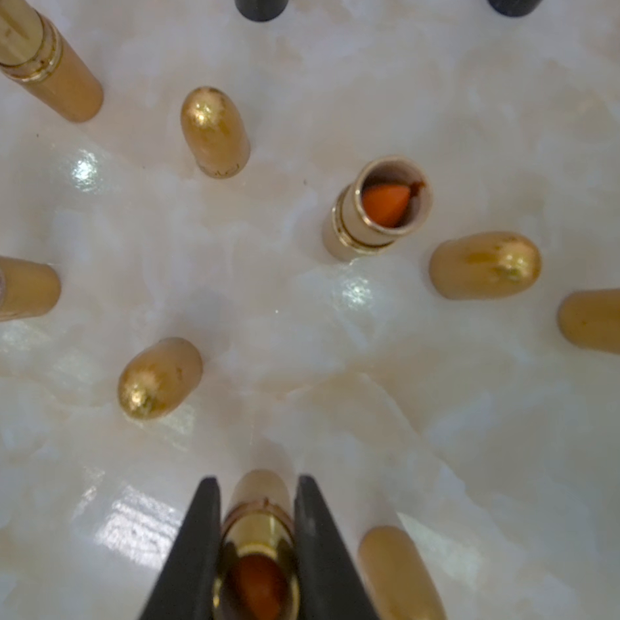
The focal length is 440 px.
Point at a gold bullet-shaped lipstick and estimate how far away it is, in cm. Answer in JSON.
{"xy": [211, 121], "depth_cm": 12.0}
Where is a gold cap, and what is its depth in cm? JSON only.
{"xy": [408, 605], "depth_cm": 11.1}
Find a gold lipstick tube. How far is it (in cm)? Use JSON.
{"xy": [23, 41], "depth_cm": 11.5}
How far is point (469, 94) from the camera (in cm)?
15.4
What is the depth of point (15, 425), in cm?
15.1
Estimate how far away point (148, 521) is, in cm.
14.6
